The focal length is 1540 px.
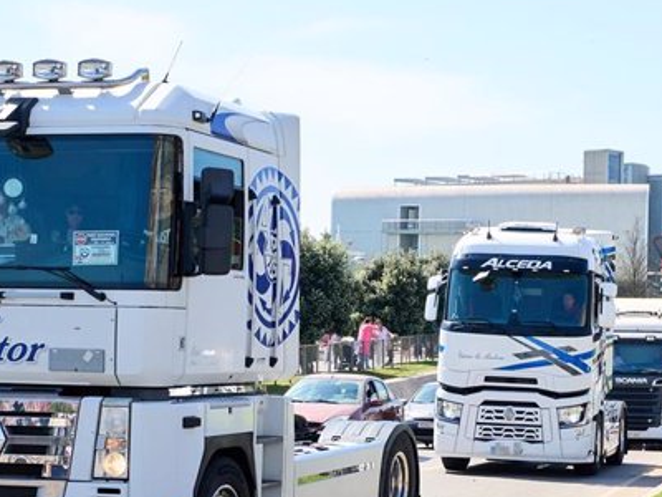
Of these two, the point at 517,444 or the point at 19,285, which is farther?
the point at 517,444

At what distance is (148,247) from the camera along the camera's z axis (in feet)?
33.2

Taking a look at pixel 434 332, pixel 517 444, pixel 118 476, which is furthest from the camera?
pixel 434 332

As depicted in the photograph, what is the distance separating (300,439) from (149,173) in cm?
388

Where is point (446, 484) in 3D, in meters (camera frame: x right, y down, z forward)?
(1.54, 3.16, 20.52)

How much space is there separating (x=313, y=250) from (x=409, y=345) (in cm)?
785

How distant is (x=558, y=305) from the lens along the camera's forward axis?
71.1 feet

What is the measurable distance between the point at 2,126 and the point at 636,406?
23.2 metres

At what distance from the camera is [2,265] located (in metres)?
10.3

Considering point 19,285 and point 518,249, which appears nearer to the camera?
point 19,285

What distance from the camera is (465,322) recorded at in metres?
21.8

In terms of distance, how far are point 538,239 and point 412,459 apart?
805 cm

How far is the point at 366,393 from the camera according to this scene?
26.3 m

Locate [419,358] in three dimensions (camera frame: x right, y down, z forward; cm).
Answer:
(316, 392, 5467)

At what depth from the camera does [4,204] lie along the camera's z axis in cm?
1033

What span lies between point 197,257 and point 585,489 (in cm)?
1128

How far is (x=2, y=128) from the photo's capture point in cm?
1032

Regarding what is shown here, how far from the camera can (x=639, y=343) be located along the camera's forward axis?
32149 millimetres

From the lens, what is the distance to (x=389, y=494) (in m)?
14.2

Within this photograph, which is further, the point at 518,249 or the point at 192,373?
the point at 518,249

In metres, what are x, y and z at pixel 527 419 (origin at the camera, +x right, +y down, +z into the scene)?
(2.77, 2.42, 21.67)

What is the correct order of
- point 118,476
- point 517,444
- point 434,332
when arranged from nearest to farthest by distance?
point 118,476, point 517,444, point 434,332

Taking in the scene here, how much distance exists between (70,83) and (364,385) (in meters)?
16.2
